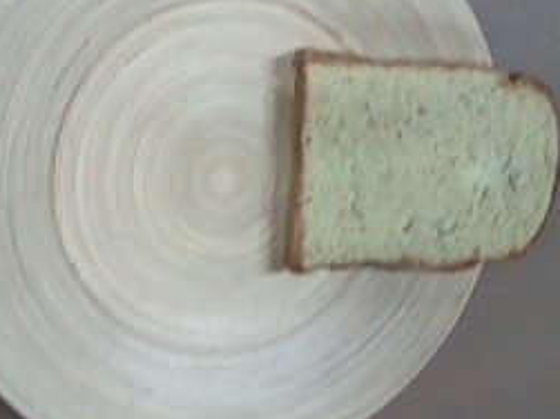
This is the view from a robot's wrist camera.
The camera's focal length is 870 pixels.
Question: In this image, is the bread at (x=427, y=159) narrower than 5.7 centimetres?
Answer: No

